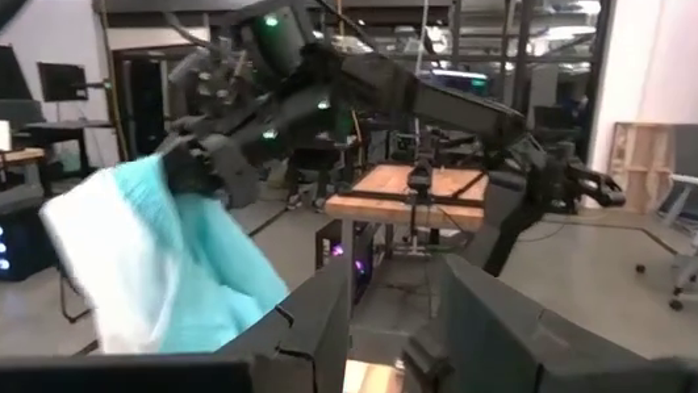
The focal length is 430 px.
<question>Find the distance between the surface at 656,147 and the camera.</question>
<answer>around 13.8 feet</answer>
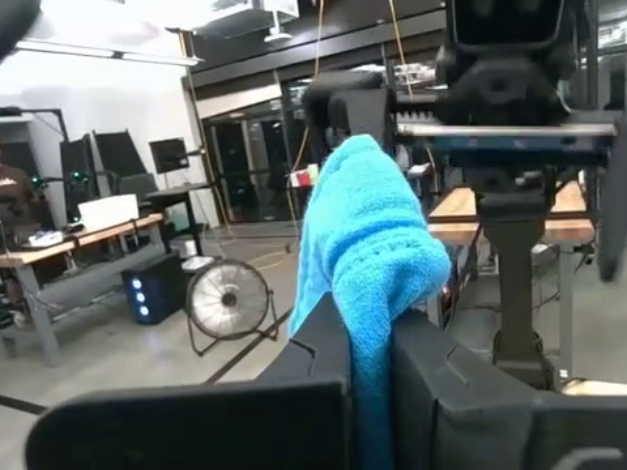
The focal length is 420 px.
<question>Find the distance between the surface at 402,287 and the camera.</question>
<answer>around 0.3 feet</answer>
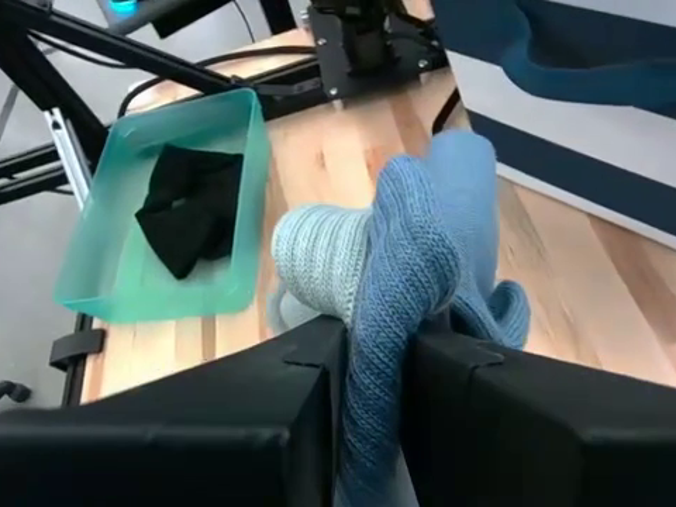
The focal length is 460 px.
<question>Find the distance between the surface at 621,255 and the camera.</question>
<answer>around 1.3 feet</answer>
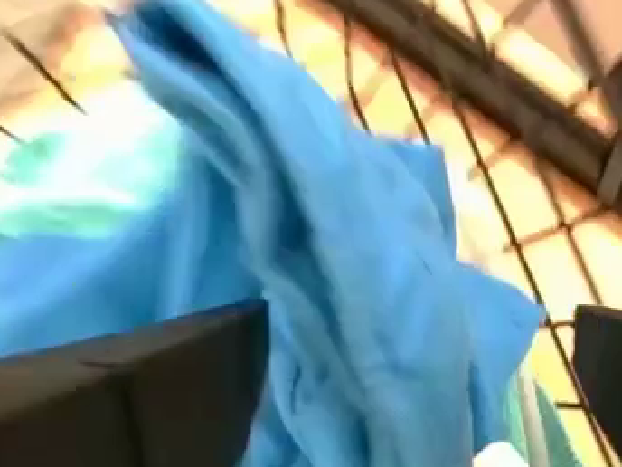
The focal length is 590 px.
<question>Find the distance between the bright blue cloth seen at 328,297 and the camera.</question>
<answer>around 0.4 feet</answer>
